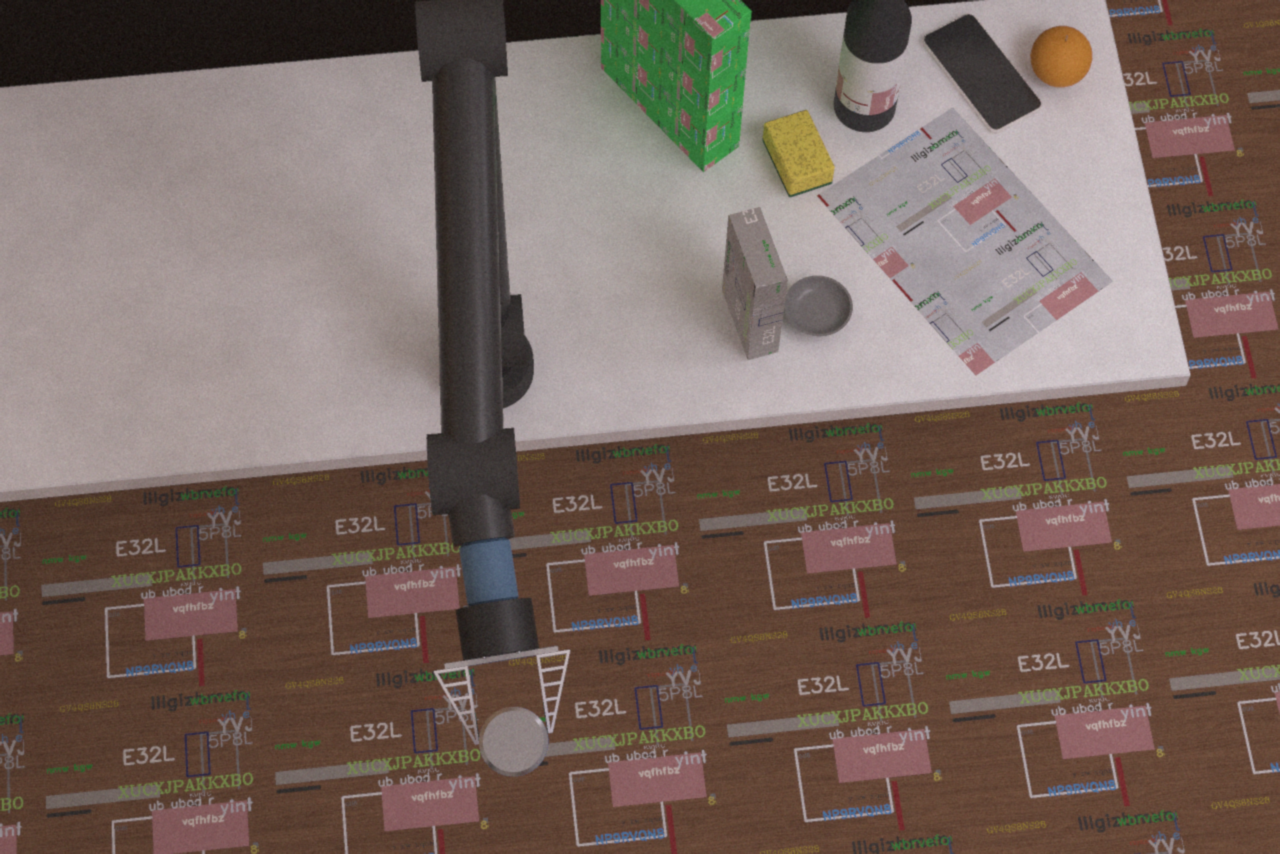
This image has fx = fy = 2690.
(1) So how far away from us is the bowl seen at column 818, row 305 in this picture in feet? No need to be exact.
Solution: ~10 feet
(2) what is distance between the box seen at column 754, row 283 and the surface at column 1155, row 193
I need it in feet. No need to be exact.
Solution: ~4 feet
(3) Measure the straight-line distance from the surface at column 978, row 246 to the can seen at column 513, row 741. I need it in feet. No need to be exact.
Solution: ~3 feet
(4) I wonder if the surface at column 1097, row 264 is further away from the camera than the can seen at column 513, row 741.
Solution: yes
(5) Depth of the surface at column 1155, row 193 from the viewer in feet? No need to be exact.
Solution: ~13 feet
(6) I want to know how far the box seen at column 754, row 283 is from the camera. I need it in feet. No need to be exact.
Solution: ~10 feet
